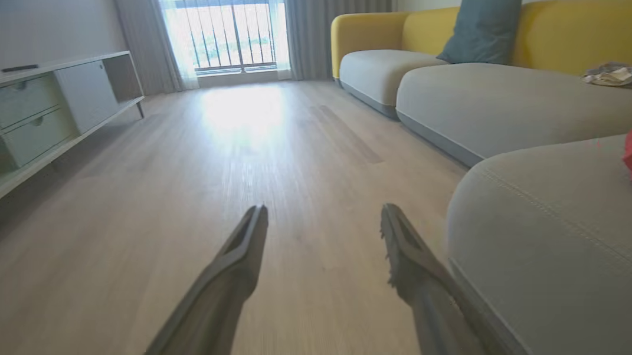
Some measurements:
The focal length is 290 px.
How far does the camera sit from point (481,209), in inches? Roughly 20.0 inches
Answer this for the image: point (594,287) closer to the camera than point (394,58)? Yes
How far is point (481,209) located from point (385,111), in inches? Roughly 53.8 inches
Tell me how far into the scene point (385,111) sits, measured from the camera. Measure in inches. Roughly 70.2 inches
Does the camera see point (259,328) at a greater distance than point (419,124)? No
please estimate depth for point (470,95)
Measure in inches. Roughly 41.7 inches
